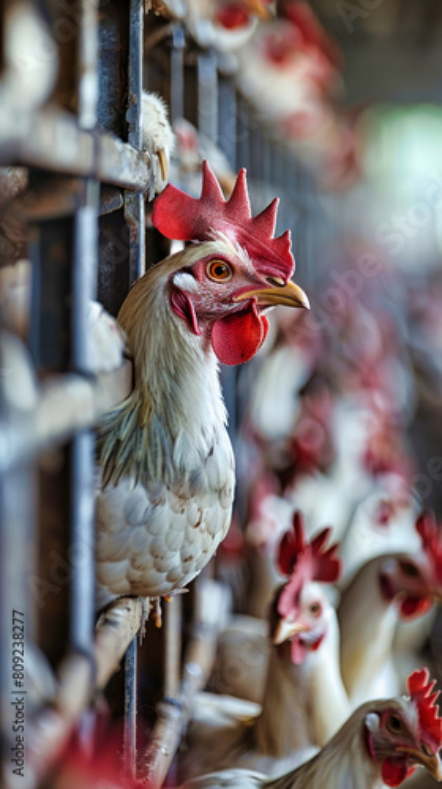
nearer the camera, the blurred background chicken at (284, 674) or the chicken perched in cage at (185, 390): The chicken perched in cage
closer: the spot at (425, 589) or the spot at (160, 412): The spot at (160, 412)
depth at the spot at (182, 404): 752 millimetres
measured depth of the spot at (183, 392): 753 millimetres
